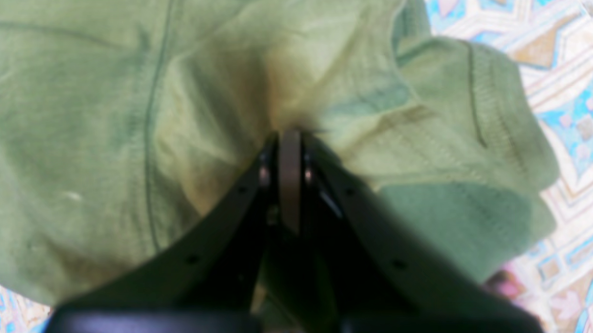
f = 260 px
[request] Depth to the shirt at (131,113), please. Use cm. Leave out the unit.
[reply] 13.4
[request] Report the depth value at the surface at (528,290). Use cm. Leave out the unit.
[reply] 9.8
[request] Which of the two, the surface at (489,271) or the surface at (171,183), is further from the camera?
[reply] surface at (171,183)
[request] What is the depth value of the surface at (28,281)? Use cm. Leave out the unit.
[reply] 14.3
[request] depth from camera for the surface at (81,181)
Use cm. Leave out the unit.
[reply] 13.7
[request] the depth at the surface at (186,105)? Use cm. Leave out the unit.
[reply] 12.9
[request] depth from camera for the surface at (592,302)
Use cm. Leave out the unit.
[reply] 9.3
